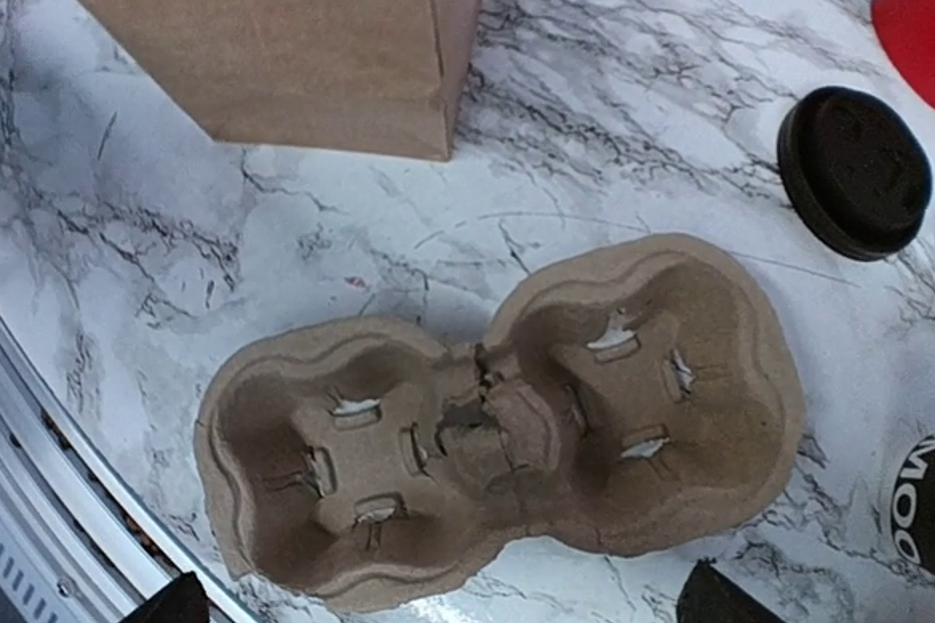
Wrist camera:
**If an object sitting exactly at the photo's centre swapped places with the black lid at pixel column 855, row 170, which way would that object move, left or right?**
right

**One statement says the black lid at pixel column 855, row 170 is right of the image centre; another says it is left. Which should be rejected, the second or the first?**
the second

